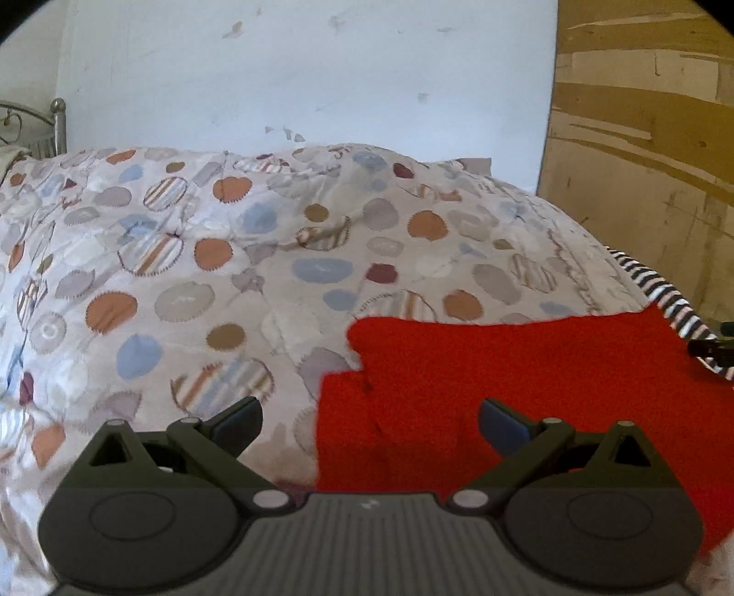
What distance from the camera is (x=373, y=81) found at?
110.1 cm

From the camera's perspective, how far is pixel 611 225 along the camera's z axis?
952 mm

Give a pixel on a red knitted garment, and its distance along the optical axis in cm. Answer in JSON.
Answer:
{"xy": [527, 380], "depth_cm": 24.8}

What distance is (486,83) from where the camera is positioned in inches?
44.24

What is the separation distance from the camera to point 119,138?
102.7 centimetres

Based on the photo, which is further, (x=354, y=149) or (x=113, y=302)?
(x=354, y=149)

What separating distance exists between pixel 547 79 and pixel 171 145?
166.4 cm

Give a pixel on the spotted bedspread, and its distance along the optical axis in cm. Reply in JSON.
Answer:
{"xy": [220, 274], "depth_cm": 36.2}

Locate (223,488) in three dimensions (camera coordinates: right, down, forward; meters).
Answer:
(-0.032, 0.036, 0.061)

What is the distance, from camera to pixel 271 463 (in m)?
0.192

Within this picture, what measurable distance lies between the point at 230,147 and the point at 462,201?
3.514 feet

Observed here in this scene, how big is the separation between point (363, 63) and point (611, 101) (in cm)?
95.6

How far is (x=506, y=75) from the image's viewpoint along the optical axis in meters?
1.100

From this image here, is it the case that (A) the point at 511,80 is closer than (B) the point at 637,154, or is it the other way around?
(B) the point at 637,154

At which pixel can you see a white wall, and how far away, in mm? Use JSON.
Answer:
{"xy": [298, 74], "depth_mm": 1049}

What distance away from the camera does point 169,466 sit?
0.080 meters

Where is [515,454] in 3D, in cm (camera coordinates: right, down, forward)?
(3.6, 3.5, 7.6)

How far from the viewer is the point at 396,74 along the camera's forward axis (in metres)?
1.092

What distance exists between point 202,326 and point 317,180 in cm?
30.5
